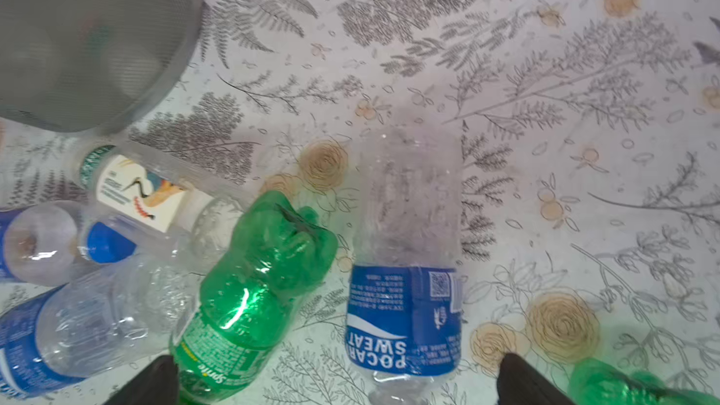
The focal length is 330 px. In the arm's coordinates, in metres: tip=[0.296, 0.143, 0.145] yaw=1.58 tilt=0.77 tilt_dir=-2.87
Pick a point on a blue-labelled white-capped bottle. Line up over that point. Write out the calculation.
Blue-labelled white-capped bottle: pixel (403, 308)
Going straight down, the gripper lands at: (369, 337)
Gap right in the image ≈ 0.017 m
Gap up in the image ≈ 0.013 m
Image right, in the arm's axes = (cos(yaw), sin(yaw)) = (cos(1.58), sin(1.58)) = (-0.009, 1.000)
Image up, in the arm's axes = (-sin(yaw), cos(yaw)) = (-1.000, -0.009)
Move = gap right × image right + gap up × image up = 0.017 × (-0.009, 1.000) + 0.013 × (-1.000, -0.009) = (-0.013, 0.017) m
New position = tip + move = (0.296, 0.143) + (-0.013, 0.017) = (0.283, 0.160) m
Distance to move = √((-0.013)² + 0.017²) = 0.021 m
Already lined up (within 0.02 m)? 0.021 ≥ 0.02, so no
